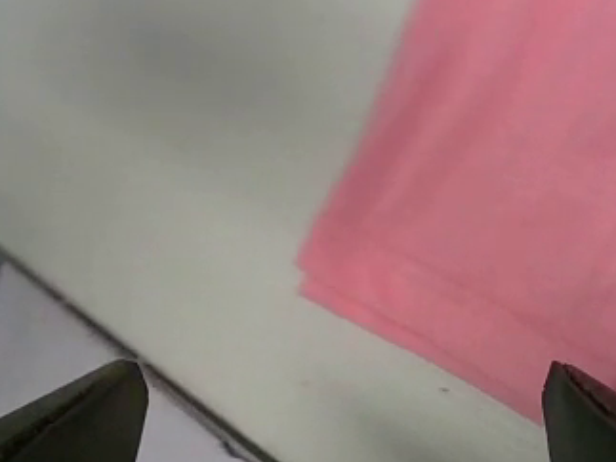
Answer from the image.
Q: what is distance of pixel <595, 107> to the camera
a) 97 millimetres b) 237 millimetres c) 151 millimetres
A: b)
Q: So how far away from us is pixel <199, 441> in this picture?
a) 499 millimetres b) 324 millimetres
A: b)
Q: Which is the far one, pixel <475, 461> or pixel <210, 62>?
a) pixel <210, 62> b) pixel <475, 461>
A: a)
